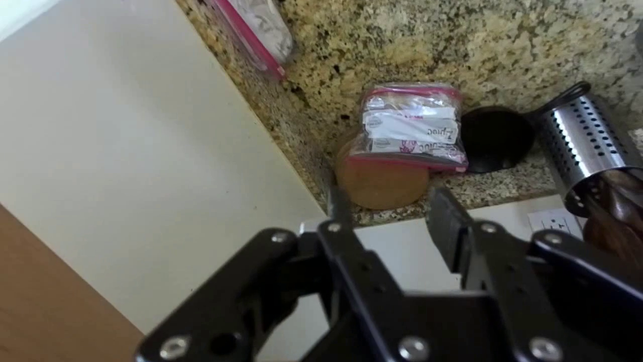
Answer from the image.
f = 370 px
### What's the range from the camera to point (395,334)? (Unit: inches) Leave out the unit.
2.8

### So how far away from us is point (441,270) in this picture? (Unit: inches) Leave out the unit.
27.1

### How far is point (447,234) to point (395,334)? (Unit: inches) Leave out the unit.
3.2

